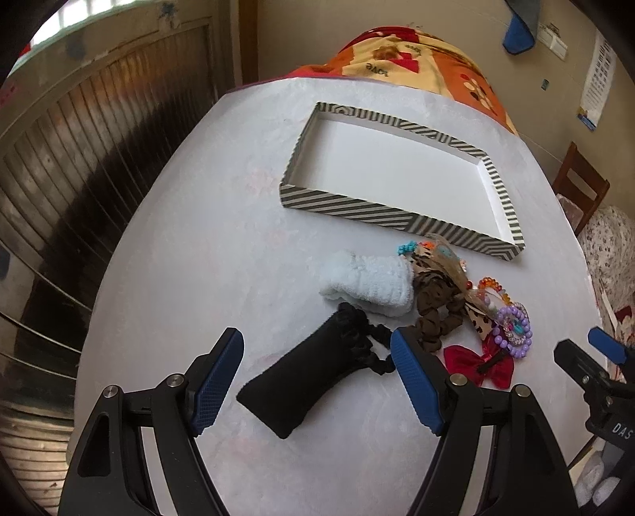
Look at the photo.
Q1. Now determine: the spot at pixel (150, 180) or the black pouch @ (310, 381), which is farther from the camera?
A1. spot at pixel (150, 180)

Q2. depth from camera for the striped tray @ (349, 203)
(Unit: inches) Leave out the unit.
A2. 9.8

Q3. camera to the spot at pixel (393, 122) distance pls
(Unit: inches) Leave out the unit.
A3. 14.1

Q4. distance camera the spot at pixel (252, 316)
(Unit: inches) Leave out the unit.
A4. 8.4

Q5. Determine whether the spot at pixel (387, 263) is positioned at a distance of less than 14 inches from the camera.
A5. Yes.

